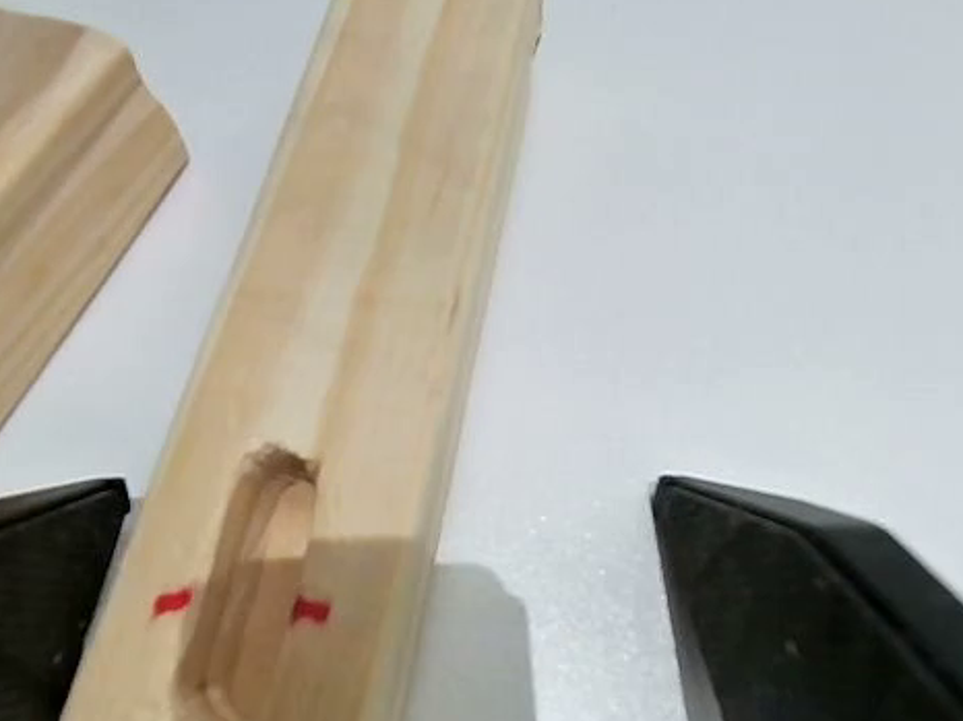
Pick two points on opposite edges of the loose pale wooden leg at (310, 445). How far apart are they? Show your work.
Physical size ≈ 4.1 cm
Opposite edges: (178, 409), (449, 484)
Apparent size = √((449 - 178)² + (484 - 409)²) = 281 px
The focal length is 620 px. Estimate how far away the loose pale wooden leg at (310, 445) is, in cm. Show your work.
Depth = focal length · physical size / apparent size = 620 · 4.1 / 281 = 9.0 cm
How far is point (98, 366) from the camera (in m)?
0.115
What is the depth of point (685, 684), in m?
0.087
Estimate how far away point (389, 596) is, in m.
0.075
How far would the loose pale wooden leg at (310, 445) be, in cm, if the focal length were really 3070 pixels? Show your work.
Depth = focal length · physical size / apparent size = 3070 · 4.1 / 281 = 44.8 cm
